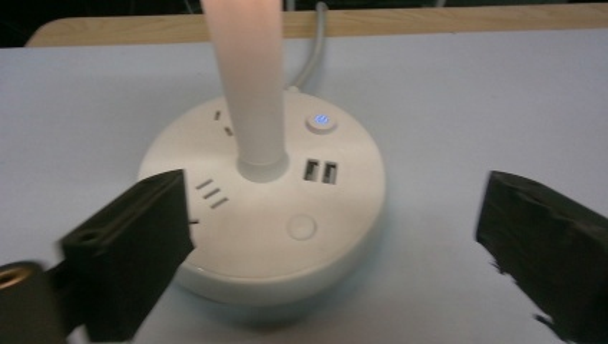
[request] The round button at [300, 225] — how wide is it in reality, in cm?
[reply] 1.1 cm
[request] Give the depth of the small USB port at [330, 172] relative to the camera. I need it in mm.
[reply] 142 mm
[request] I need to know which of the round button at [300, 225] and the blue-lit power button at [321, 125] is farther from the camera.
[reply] the blue-lit power button
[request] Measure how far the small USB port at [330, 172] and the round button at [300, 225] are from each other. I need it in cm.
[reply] 3.0 cm
